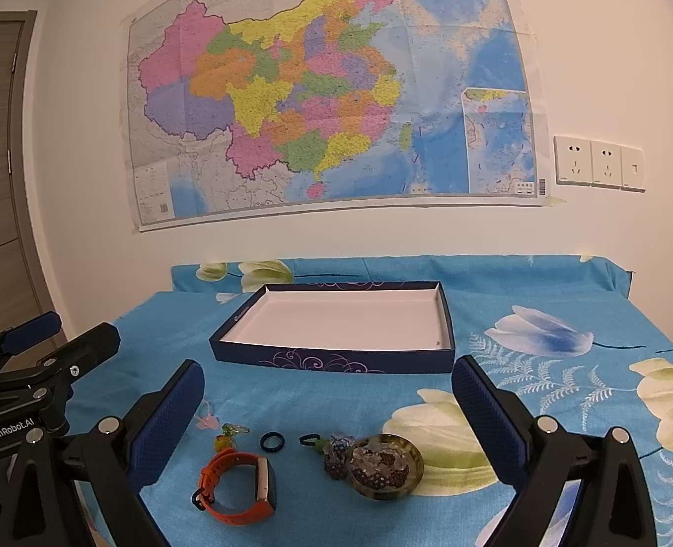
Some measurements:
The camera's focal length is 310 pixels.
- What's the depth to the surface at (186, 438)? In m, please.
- Around 0.241 metres.
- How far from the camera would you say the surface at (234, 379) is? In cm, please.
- Around 33.3 centimetres.
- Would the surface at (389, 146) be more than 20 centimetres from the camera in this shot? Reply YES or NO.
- YES.
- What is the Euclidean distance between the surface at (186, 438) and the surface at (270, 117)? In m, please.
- Around 0.539 metres.
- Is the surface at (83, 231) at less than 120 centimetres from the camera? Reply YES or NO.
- YES.
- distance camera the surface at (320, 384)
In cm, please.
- Around 31.8 centimetres.
